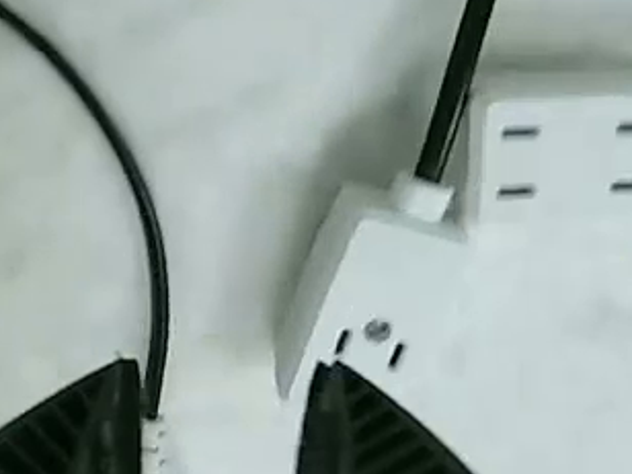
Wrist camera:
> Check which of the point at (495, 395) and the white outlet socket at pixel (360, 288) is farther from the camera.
point at (495, 395)
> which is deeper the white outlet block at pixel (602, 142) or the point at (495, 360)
point at (495, 360)
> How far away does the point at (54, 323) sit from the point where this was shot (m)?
0.208
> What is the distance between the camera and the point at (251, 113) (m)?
0.197
